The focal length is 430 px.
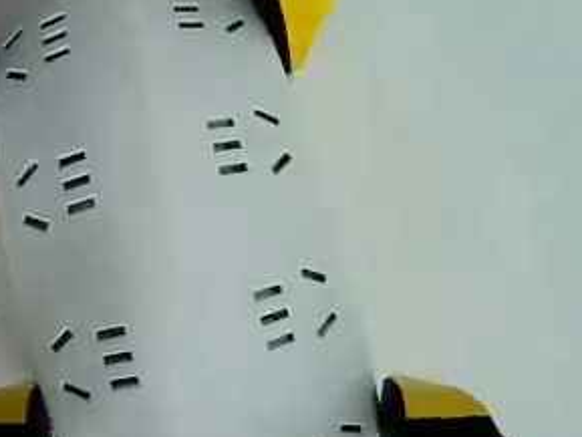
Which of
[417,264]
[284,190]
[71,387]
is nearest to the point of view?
[71,387]

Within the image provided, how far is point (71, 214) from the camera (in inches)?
3.70

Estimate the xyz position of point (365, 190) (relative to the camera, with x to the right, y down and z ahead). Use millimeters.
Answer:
(26, -10, 145)

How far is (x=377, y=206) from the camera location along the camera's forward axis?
0.15 meters

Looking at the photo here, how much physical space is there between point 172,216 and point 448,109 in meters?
0.12

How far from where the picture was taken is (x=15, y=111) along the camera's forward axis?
0.304 ft

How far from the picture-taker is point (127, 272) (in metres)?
0.09

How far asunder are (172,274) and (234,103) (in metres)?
0.05

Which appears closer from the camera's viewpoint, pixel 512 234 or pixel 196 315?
pixel 196 315

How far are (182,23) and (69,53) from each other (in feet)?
0.11

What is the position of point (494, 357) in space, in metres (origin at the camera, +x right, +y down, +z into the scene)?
(0.083, 0.055, 0.150)

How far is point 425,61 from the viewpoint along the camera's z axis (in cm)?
16.2

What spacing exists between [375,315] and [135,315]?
8.0 cm

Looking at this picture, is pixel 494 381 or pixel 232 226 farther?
pixel 494 381

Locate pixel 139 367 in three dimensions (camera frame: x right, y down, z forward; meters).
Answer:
(-0.034, 0.035, 0.091)

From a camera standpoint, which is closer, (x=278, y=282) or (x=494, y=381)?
(x=278, y=282)

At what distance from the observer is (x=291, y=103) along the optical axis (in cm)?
11.6

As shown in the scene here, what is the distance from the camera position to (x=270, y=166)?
4.37 inches

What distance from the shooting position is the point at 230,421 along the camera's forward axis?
0.09m

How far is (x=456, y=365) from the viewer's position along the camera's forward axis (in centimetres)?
14.5

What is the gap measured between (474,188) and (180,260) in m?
0.12

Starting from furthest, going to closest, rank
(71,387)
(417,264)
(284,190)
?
1. (417,264)
2. (284,190)
3. (71,387)
